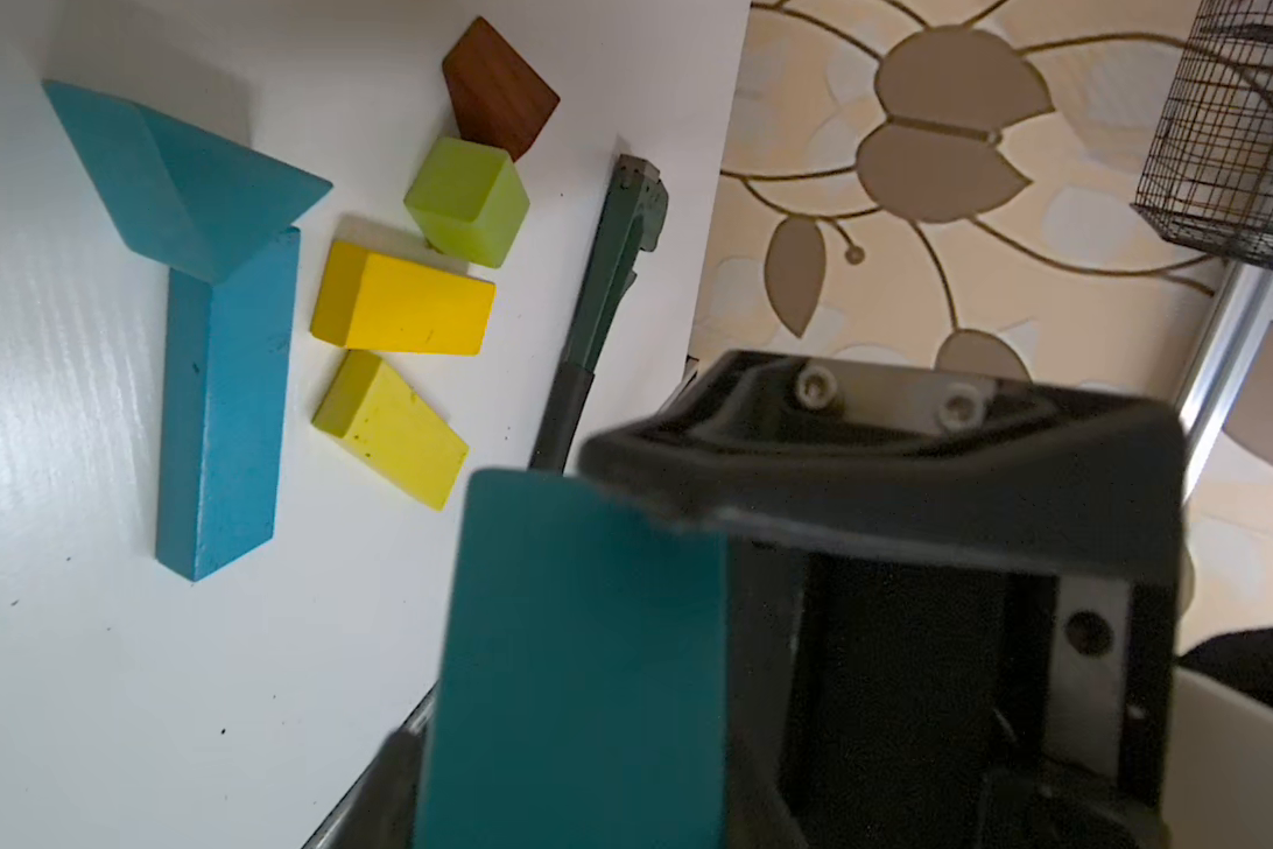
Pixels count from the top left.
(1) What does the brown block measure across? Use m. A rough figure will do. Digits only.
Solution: 0.04
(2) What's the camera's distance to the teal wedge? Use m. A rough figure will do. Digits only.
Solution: 0.16
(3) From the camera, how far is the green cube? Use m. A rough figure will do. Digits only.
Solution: 0.27
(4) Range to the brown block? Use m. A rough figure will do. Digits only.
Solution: 0.28
